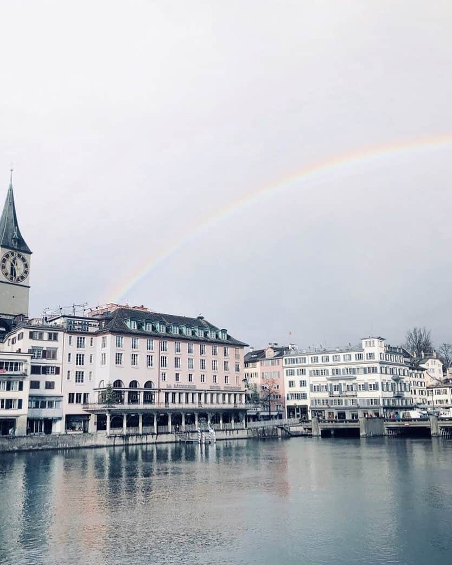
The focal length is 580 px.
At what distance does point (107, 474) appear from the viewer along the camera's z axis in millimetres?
63222

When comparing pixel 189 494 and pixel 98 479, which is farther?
pixel 98 479

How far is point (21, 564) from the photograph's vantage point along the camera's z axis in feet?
98.4

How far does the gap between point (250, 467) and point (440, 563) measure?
42.8 m

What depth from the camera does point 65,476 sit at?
61.4 m

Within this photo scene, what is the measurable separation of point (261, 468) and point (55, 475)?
2418 centimetres

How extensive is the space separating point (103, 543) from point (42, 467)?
38.5 m

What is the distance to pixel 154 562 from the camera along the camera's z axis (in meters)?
30.6

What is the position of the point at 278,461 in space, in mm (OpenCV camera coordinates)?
(7210, 24553, 78771)

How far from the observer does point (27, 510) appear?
4312cm

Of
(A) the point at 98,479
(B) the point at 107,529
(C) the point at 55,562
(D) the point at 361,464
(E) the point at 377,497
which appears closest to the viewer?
(C) the point at 55,562

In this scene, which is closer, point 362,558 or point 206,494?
point 362,558

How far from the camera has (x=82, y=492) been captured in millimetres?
51246

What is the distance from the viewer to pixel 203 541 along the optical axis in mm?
34596

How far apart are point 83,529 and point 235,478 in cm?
2572

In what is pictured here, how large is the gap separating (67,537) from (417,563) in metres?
20.6

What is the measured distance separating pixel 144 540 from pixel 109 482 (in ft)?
77.4

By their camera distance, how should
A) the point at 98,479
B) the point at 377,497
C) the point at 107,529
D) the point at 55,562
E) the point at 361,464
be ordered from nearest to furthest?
1. the point at 55,562
2. the point at 107,529
3. the point at 377,497
4. the point at 98,479
5. the point at 361,464

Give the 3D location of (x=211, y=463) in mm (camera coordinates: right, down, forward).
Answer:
(-1887, 24182, 76503)

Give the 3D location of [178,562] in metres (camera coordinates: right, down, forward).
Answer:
(-2.56, 15.02, 30.61)

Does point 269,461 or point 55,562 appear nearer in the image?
point 55,562

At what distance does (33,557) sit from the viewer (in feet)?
103

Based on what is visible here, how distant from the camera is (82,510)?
43.0m
